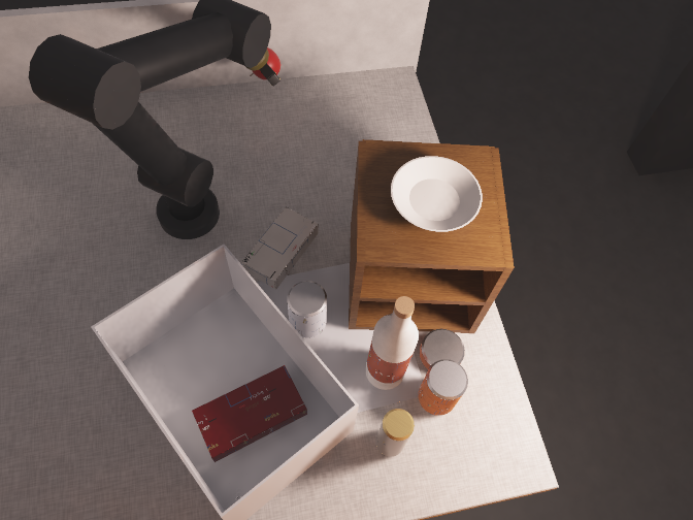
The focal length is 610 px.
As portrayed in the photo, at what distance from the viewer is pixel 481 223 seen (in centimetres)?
102.2

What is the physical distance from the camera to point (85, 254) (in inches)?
50.25

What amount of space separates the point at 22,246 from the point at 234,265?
0.49 metres

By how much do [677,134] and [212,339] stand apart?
1.81m

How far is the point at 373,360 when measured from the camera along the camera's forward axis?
42.14 inches

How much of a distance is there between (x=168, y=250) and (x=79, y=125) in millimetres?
413

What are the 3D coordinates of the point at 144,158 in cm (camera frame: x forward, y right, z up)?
(104.0, -34.0, 17.2)

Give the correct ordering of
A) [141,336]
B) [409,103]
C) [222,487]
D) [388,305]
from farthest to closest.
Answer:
1. [409,103]
2. [388,305]
3. [141,336]
4. [222,487]

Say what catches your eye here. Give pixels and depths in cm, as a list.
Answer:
- plate (436, 193): 104.3 cm
- can (441, 347): 117.2 cm

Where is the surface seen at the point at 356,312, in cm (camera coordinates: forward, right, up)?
(114.6, 1.9, -9.8)

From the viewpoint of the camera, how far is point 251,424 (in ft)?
3.55

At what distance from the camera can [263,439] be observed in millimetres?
1106

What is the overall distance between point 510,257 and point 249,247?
22.44 inches

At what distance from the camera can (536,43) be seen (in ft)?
8.76

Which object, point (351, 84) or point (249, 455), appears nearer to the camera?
point (249, 455)

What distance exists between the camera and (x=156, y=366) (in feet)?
3.81

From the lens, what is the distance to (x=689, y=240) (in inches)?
86.38

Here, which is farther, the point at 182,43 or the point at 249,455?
the point at 249,455
